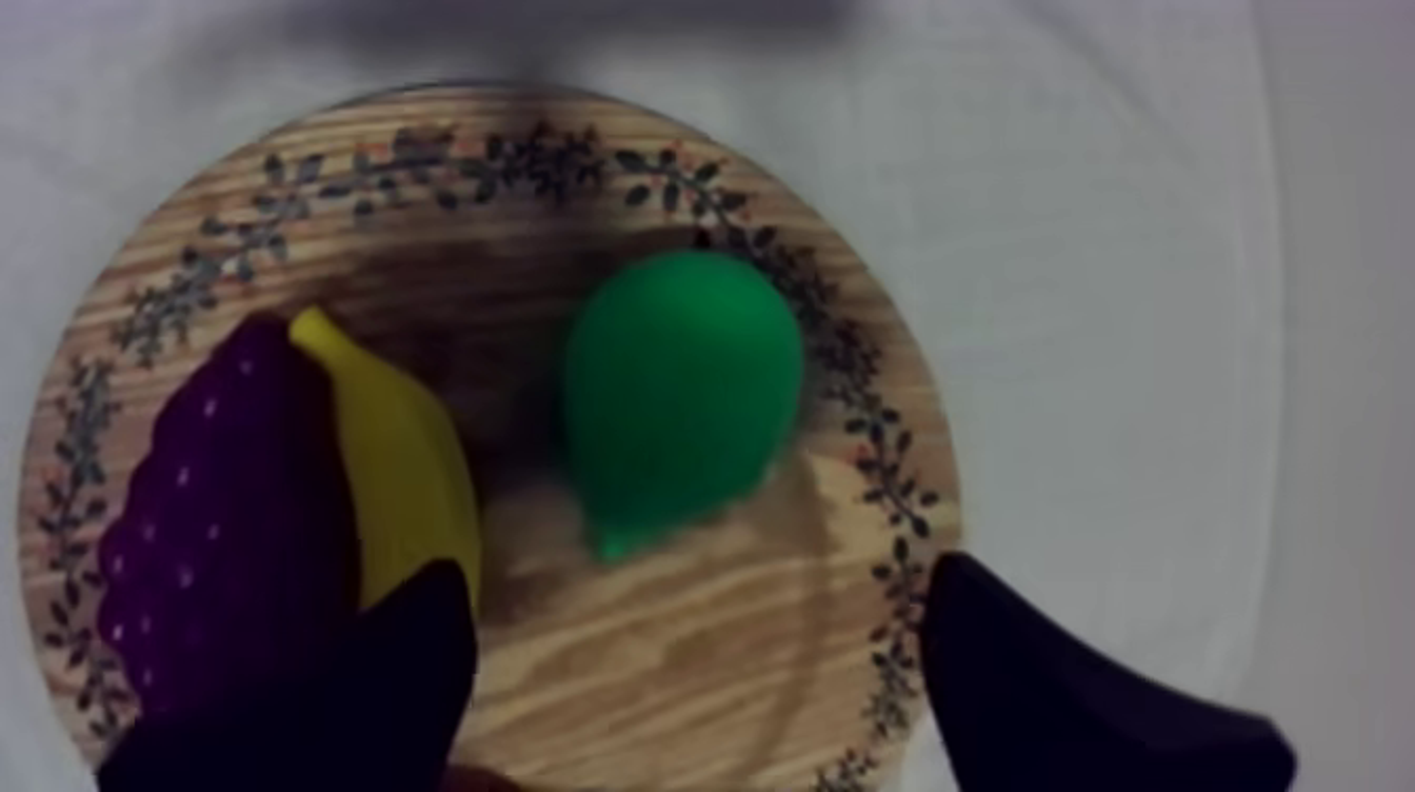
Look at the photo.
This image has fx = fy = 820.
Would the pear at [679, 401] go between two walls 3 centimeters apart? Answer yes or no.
no
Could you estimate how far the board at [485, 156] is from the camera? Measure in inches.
7.9 inches, roughly.
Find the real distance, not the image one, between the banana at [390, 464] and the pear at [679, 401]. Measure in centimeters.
About 7.6 centimeters.
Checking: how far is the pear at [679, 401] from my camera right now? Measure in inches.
7.0 inches or so.
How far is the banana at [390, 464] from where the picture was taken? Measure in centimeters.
19.0 centimeters, roughly.
